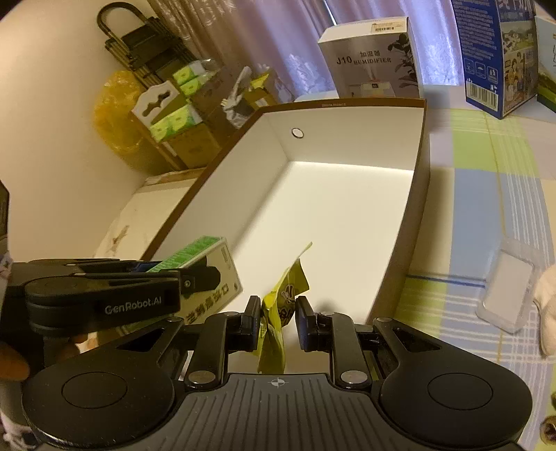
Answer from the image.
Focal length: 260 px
Q: Distance of the point at (209, 129) from camera < 500 mm?
A) No
B) Yes
A: A)
Q: How far is the point at (293, 226) away from the point at (257, 132)?
A) 150 mm
B) 270 mm
A: A)
Q: How far does the point at (293, 226) lie from the point of view of this shot?
A) 351 mm
B) 235 mm
A: A)
